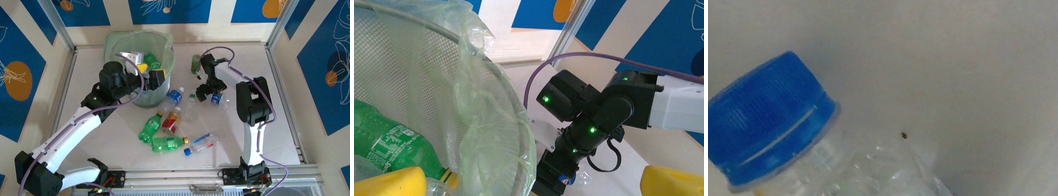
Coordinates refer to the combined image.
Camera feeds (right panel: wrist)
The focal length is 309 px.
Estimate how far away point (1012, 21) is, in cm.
9.1
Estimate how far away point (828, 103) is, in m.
0.072
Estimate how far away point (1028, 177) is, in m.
0.115
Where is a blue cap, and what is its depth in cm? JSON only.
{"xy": [760, 117], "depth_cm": 6.1}
